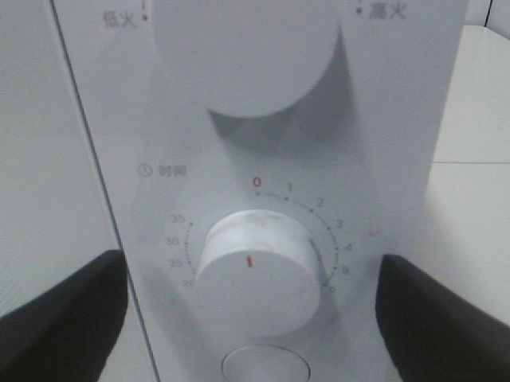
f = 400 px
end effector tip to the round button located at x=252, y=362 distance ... 5.7 cm.
